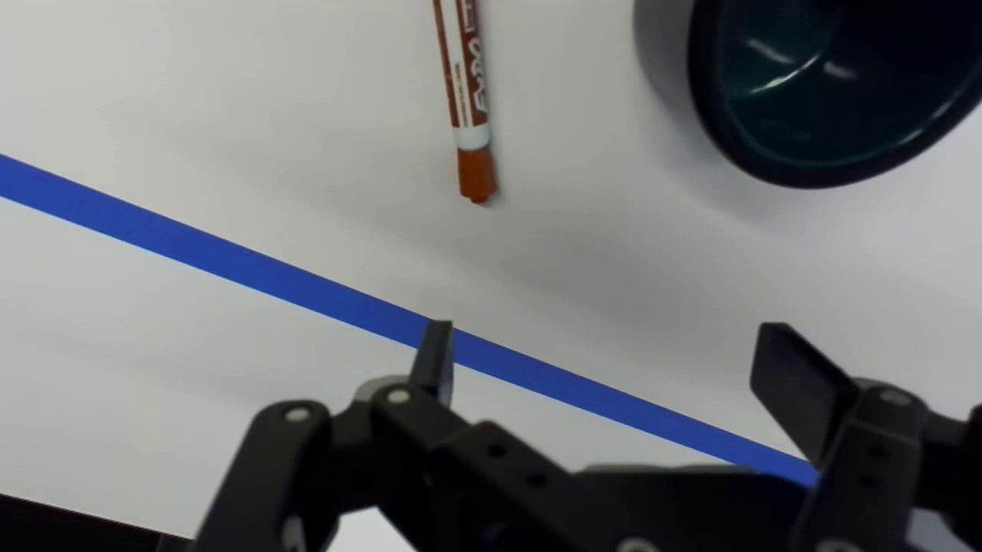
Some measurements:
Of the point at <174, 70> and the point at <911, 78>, the point at <911, 78> is higher.
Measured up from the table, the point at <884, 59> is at 5 centimetres.
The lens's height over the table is 27 centimetres.
